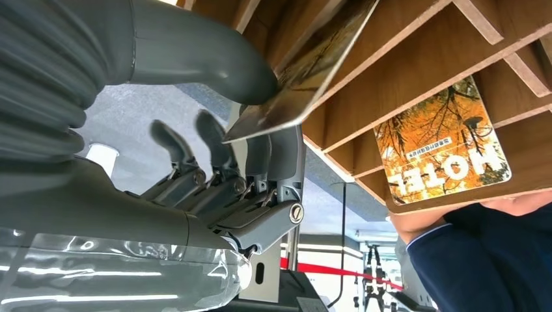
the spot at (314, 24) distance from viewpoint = 101 millimeters.
